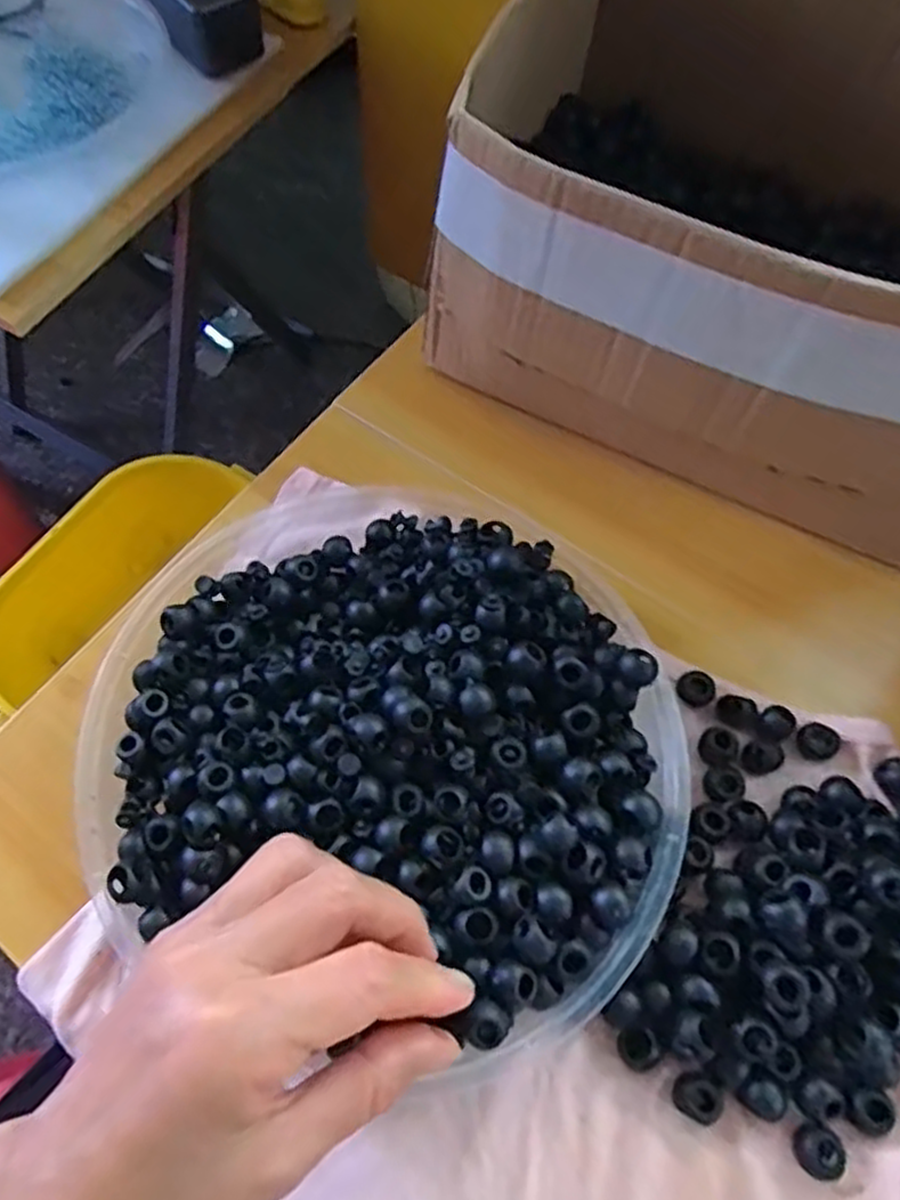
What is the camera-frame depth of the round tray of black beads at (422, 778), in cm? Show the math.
Edges: (74, 778), (689, 778)
Actual span across the view ≈ 25.7 cm
Span in pixels = 689 − 74 = 615 px
Focal length ≈ 770 px
Distance = focal length × actual span ÷ span in pixels = 770 × 25.7 ÷ 615 = 32.2 cm
